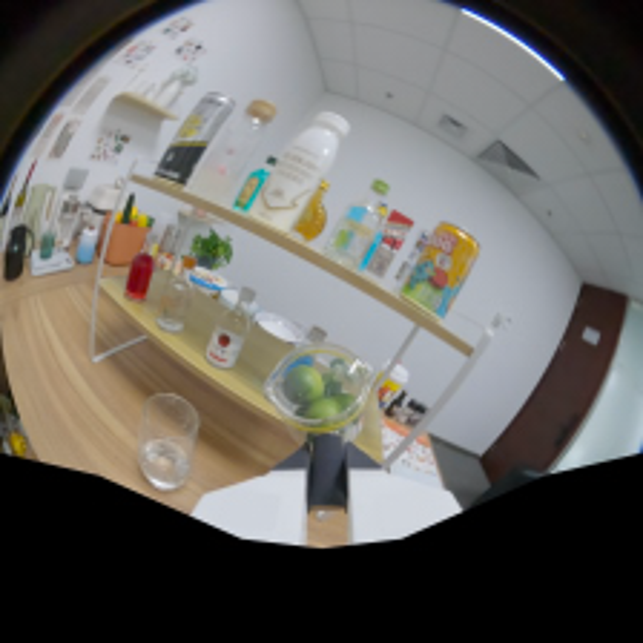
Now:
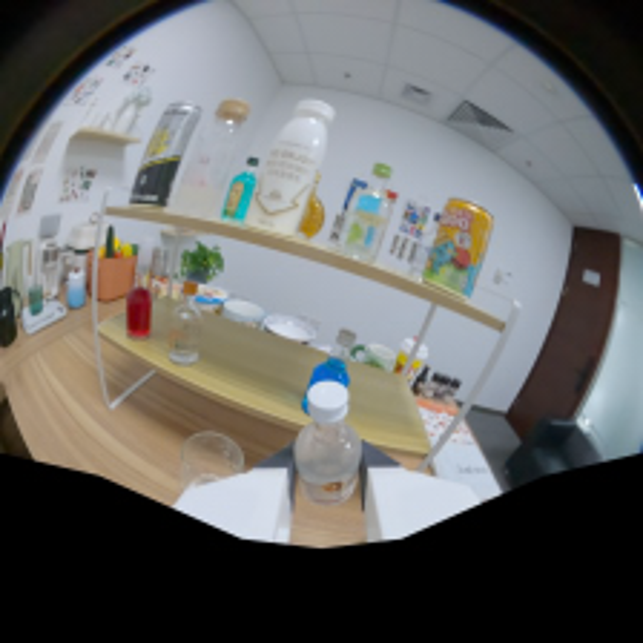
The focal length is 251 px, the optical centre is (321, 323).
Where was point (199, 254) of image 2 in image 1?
[210, 241]
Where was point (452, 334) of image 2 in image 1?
[441, 369]
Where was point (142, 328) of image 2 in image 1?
[139, 291]
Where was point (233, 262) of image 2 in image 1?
[241, 257]
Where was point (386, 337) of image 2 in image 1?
[375, 359]
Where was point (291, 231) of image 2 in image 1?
[286, 227]
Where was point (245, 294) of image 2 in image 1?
[247, 290]
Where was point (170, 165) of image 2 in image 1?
[197, 149]
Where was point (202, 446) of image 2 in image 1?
[166, 407]
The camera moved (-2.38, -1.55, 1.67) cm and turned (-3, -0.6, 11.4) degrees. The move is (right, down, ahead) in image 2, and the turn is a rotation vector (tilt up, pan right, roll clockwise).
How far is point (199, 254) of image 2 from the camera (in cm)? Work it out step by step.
In image 1: (210, 241)
Lens distortion: too large to triangulate
Estimated depth ~ 133.6 cm
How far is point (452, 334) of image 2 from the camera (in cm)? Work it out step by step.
In image 1: (441, 369)
Lens distortion: too large to triangulate
Estimated depth ~ 205.3 cm
